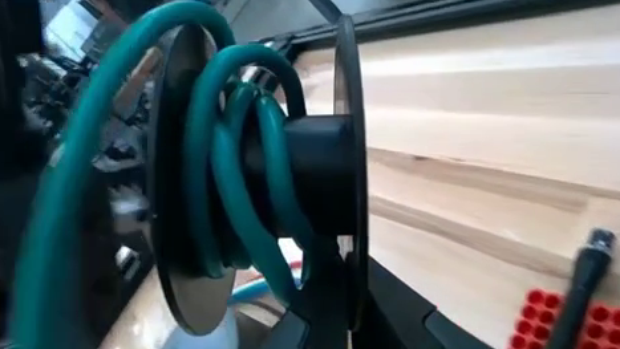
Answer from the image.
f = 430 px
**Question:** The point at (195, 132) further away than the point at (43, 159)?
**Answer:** Nope

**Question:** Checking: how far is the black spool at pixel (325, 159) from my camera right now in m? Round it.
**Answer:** 0.10 meters

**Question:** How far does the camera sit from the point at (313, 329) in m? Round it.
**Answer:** 0.06 meters

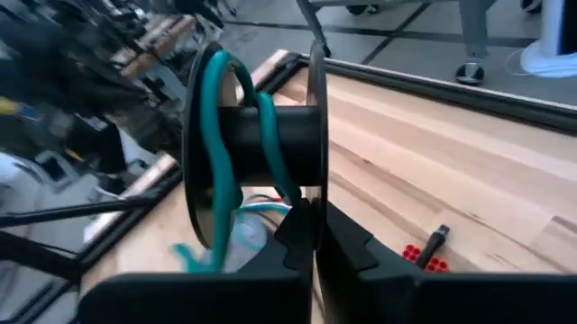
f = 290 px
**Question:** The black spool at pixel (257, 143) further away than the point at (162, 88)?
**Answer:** Nope

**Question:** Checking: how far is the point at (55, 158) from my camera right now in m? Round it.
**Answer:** 2.15 meters

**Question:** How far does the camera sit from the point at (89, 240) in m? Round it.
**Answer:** 0.71 meters

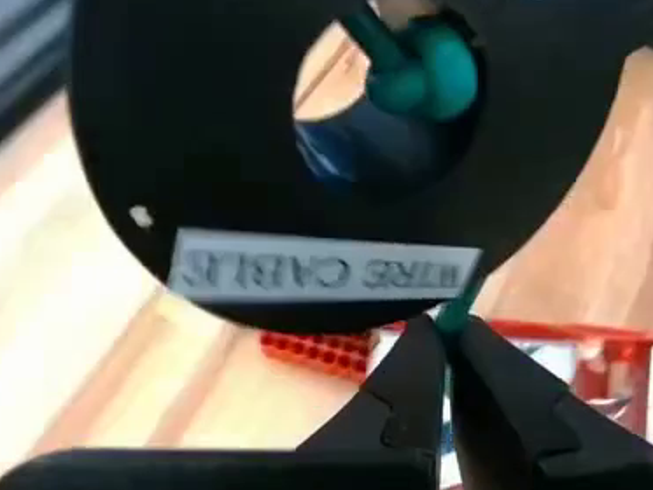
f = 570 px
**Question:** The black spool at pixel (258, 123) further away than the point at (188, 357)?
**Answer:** Nope

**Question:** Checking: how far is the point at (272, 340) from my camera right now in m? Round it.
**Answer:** 0.29 meters

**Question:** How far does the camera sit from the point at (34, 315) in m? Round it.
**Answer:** 0.30 meters

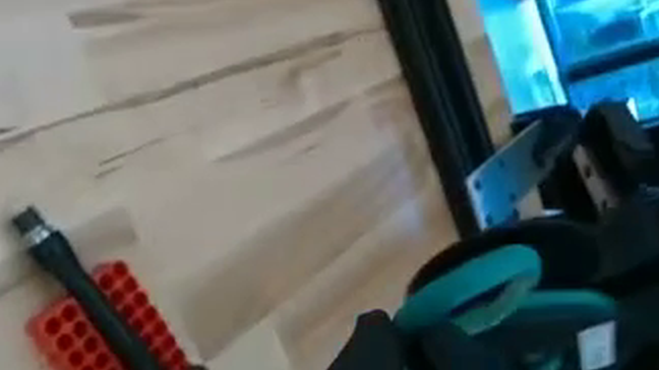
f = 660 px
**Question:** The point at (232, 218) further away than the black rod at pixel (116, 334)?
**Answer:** Yep

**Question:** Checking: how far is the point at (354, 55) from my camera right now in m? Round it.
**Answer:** 0.47 meters

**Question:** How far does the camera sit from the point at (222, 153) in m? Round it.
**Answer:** 0.36 meters

